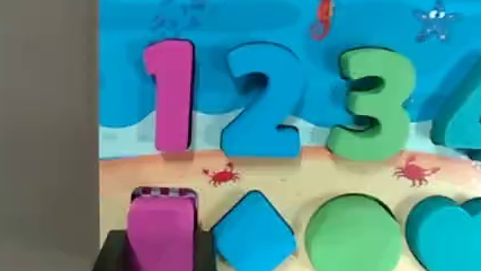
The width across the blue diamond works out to 27 mm.
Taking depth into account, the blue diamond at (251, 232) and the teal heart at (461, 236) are 74 mm apart.
